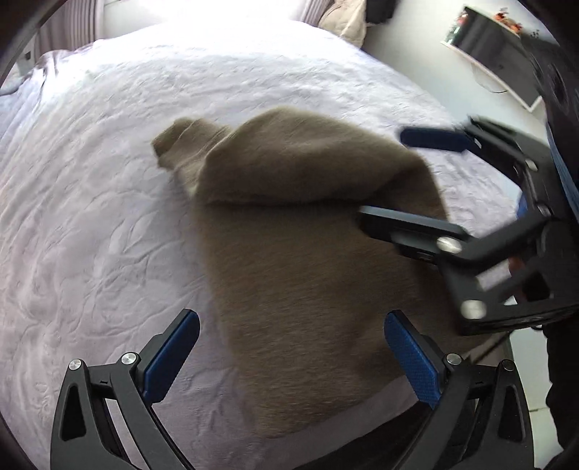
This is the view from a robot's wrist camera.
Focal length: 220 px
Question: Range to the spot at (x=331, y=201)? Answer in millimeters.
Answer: 142

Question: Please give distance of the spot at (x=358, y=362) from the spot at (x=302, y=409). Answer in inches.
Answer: 1.5

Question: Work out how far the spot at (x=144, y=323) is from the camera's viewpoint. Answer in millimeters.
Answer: 127

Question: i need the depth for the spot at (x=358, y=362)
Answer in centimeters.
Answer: 10.5

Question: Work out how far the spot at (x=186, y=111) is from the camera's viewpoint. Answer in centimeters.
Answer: 22.7

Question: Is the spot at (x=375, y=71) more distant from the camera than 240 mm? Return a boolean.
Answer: true

